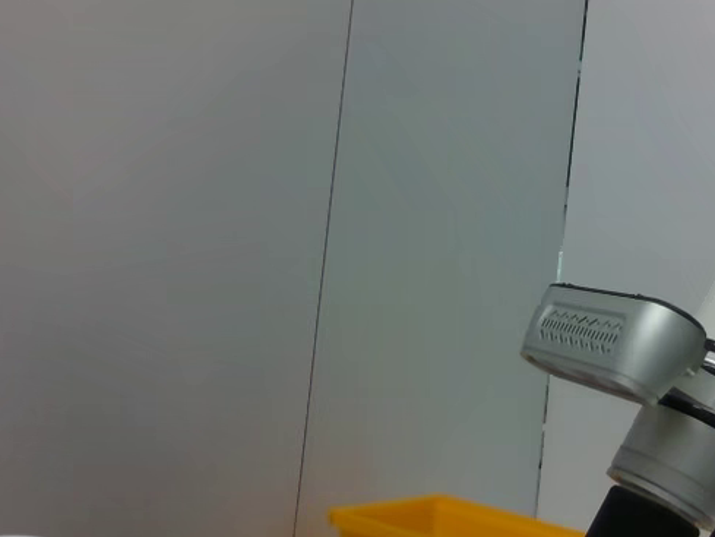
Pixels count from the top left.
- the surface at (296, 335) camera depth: 68 centimeters.
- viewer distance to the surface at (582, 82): 105 centimeters.
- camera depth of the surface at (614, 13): 103 centimeters.
